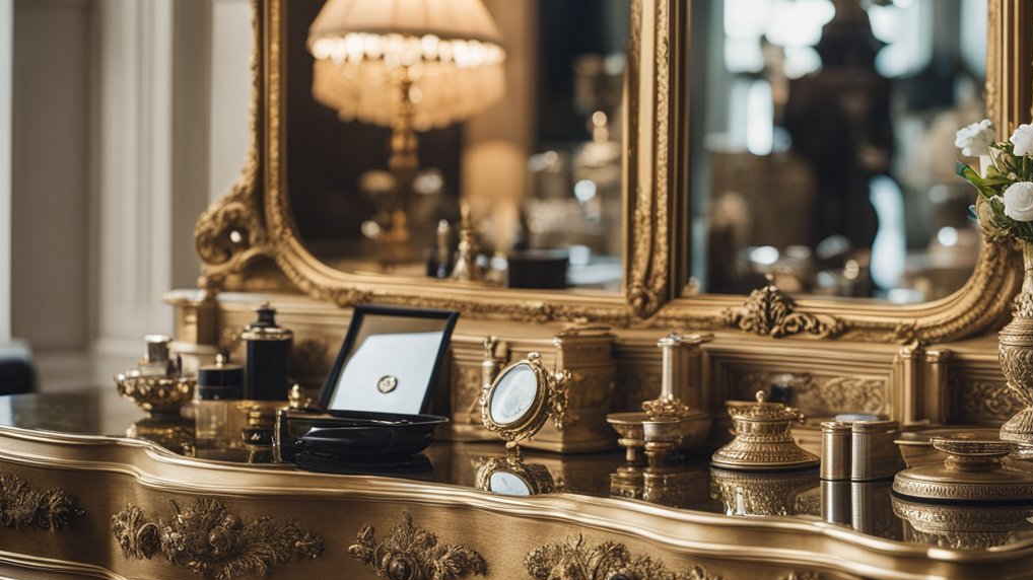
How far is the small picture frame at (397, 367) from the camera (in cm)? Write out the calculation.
Edges: (320, 404), (457, 314)
Real size: about 33.7 cm
Size in pixels = sqrt((457 - 320)^2 + (404 - 314)^2) = 164 px
Focal length: about 1530 px
Distance = focal length * real size / size in pixels = 1530 * 33.7 / 164 = 314.4 cm
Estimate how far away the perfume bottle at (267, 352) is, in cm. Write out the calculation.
Edges: (267, 303), (267, 402)
Real size: about 20.6 cm
Size in pixels = 402 - 303 = 99 px
Distance = focal length * real size / size in pixels = 1530 * 20.6 / 99 = 318.4 cm
